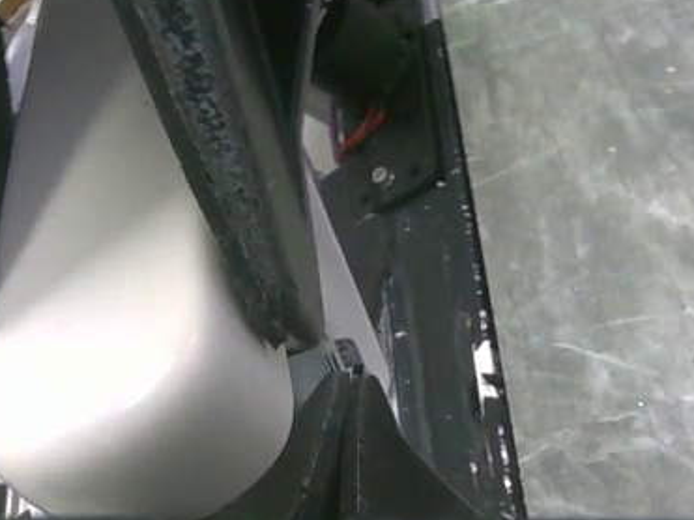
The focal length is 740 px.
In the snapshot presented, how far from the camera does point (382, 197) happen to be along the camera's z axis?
0.448m

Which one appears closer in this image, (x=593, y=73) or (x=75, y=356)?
(x=75, y=356)

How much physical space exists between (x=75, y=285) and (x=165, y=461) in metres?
0.020

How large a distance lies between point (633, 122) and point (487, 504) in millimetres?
194

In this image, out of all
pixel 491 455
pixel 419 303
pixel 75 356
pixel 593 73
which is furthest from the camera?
pixel 419 303

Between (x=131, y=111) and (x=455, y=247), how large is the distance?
1.065ft

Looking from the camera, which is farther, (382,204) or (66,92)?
(382,204)

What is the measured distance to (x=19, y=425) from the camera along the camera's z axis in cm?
6.6

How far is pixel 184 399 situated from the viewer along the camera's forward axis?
0.065m

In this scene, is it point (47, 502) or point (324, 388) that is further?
point (324, 388)

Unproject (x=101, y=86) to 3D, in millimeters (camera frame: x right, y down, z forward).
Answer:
(-31, -22, 95)

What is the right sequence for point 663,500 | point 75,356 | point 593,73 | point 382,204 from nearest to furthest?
1. point 75,356
2. point 663,500
3. point 593,73
4. point 382,204

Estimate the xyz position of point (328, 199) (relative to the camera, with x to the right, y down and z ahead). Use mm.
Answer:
(-12, -39, 487)

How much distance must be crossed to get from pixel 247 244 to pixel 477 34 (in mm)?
405

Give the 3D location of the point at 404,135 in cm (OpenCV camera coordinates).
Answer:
(3.6, -7.5, 45.1)

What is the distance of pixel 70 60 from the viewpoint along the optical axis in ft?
0.334

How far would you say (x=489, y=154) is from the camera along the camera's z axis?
1.341 ft

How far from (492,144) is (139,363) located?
365 mm

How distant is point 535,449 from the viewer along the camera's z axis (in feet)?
1.089

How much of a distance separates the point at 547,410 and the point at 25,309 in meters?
0.296

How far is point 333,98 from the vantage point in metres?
0.486

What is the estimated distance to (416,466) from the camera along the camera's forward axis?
0.306ft

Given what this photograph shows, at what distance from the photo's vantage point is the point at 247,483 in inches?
3.07
